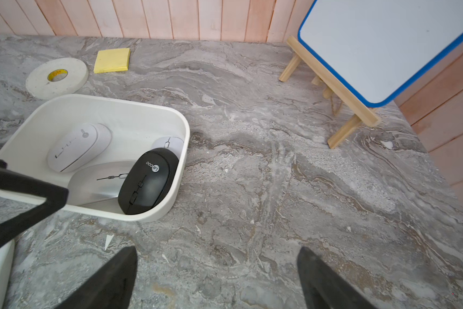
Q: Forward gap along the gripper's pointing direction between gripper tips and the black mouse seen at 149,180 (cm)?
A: 14 cm in the pointing direction.
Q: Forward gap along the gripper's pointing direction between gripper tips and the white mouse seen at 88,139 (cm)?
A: 23 cm in the pointing direction.
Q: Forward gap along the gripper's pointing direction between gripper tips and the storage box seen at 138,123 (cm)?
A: 25 cm in the pointing direction.
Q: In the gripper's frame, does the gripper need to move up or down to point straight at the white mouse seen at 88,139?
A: You'd move down.
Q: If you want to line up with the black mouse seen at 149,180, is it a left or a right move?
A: Looks like left.
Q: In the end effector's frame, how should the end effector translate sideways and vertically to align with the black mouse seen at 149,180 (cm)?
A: It's 9 cm left and 5 cm down.
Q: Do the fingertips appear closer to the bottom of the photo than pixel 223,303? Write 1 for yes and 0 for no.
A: 0.
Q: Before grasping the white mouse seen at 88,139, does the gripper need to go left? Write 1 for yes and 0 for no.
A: 1
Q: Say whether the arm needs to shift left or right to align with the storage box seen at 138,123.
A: Hmm, left.
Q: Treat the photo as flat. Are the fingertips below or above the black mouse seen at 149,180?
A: In the photo, the fingertips are below the black mouse seen at 149,180.
